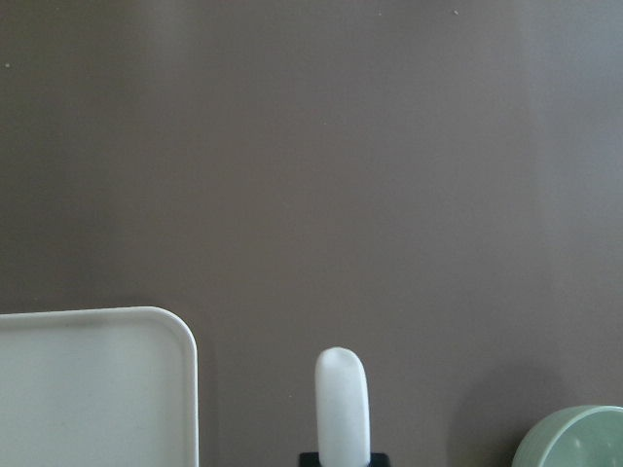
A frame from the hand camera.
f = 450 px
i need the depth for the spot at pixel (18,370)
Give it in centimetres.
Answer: approximately 28.6 centimetres
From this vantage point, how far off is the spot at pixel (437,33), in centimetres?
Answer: approximately 39.1 centimetres
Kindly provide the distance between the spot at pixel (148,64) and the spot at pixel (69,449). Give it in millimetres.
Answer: approximately 268 millimetres
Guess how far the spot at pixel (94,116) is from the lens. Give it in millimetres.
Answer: approximately 318 millimetres
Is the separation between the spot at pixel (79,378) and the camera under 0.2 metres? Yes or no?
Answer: no
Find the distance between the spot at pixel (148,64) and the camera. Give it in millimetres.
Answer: approximately 331 millimetres
